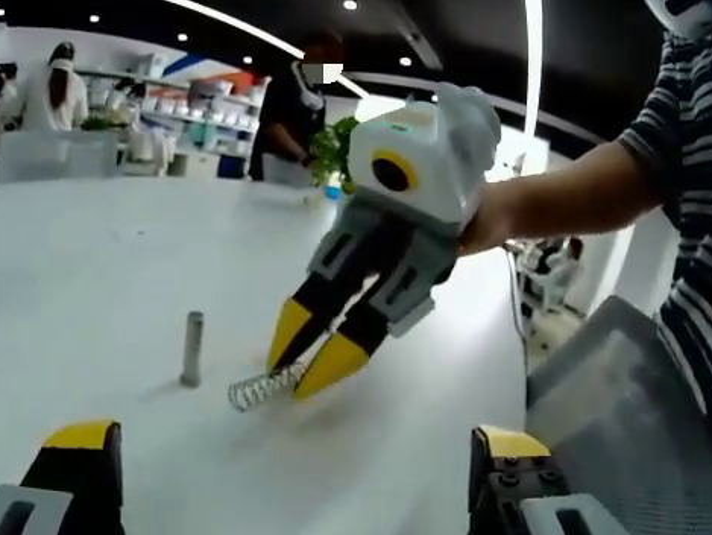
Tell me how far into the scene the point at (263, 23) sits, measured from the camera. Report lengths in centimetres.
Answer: 346.5 centimetres
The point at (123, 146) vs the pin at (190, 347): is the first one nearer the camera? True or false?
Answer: false
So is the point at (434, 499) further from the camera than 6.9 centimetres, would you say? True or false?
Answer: true
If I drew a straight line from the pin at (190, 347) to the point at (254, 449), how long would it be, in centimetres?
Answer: 8.0 centimetres
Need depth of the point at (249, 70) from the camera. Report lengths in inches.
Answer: 178.0 inches
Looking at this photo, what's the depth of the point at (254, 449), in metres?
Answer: 0.172 metres
